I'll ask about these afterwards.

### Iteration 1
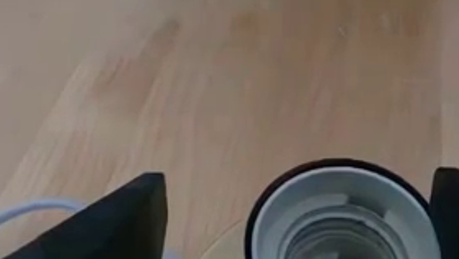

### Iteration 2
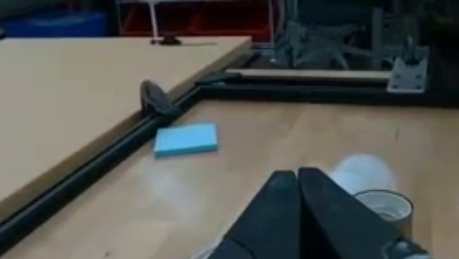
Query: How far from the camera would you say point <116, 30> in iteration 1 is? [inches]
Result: Approximately 10.8 inches
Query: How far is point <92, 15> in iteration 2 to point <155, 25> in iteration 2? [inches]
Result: Approximately 16.3 inches
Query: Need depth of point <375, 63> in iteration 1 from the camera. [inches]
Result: Approximately 9.4 inches
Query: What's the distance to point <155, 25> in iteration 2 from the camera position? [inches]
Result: Approximately 131.4 inches
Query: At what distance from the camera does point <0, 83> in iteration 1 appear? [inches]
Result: Approximately 10.3 inches
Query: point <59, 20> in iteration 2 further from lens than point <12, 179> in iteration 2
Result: Yes
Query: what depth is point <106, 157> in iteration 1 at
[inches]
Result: Approximately 8.8 inches
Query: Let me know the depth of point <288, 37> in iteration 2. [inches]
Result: Approximately 137.9 inches
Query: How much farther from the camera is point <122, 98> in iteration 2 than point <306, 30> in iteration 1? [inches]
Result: 22.5 inches
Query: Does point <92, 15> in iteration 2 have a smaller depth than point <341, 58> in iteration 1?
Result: No
